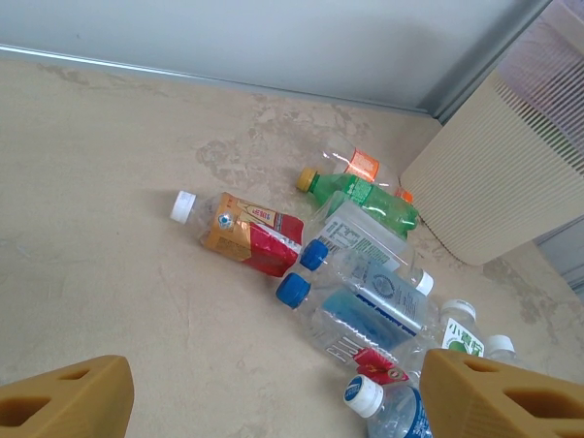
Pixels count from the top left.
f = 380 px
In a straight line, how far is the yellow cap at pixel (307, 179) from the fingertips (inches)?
Roughly 16.3 in.
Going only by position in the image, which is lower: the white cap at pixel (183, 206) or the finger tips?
The finger tips are lower in the image.
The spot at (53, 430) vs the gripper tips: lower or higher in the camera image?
In the camera image, the spot at (53, 430) appears lower than the gripper tips.
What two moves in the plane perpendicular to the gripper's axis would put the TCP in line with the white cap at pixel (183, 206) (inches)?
In the end effector's frame, pointing the fingers straight at the white cap at pixel (183, 206) calls for a shift of 3.3 in to the left and 2.6 in down.
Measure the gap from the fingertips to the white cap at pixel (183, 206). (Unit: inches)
I estimate 11.2 in.
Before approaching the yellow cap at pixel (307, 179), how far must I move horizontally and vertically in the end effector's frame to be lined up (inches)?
Move the gripper 1.8 in to the right and 3.4 in down.
